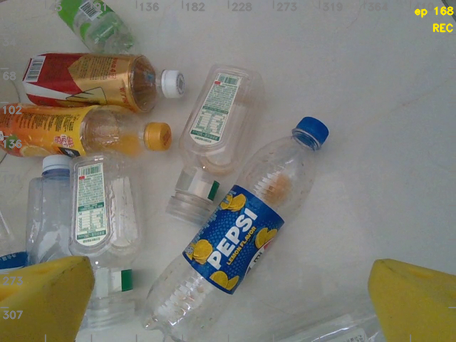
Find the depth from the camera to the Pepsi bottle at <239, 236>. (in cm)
22.4cm
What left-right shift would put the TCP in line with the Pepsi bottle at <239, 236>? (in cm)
0.8cm to the right
